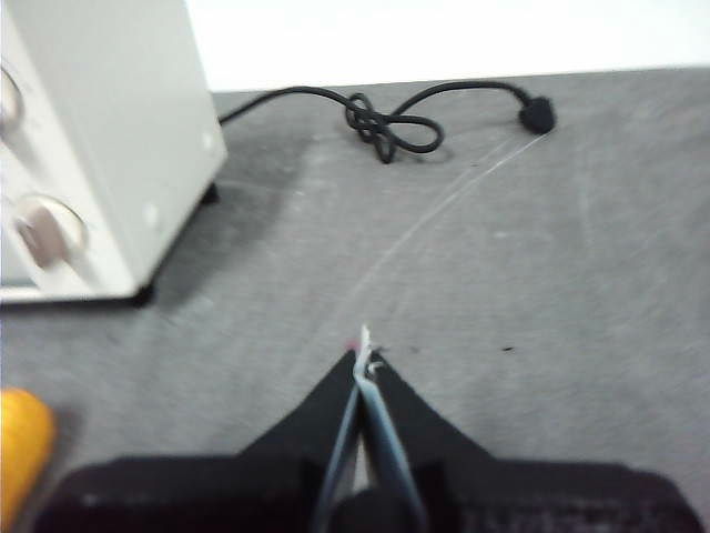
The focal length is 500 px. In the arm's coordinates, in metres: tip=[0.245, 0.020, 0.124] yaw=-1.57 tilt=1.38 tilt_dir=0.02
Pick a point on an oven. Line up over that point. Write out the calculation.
Oven: pixel (101, 132)
Going straight down, the gripper lands: below the picture
Gap right in the picture ≈ -0.143 m
Gap up in the picture ≈ 0.174 m
Picture right, in the arm's axes = (cos(yaw), sin(yaw)) = (cos(-1.57), sin(-1.57)) = (0.001, -1.000)
Picture up, in the arm's axes = (-sin(yaw), cos(yaw)) = (1.000, 0.001)
Move = gap right * picture right + gap up * picture up = -0.143 * (0.001, -1.000) + 0.174 * (1.000, 0.001) = (0.174, 0.143) m
New position = tip + move = (0.245, 0.020) + (0.174, 0.143) = (0.419, 0.163) m
Distance to move = sqrt(0.174^2 + 0.143^2) = 0.225 m
Already lined up (within 0.02 m)? 0.225 >= 0.02, so no
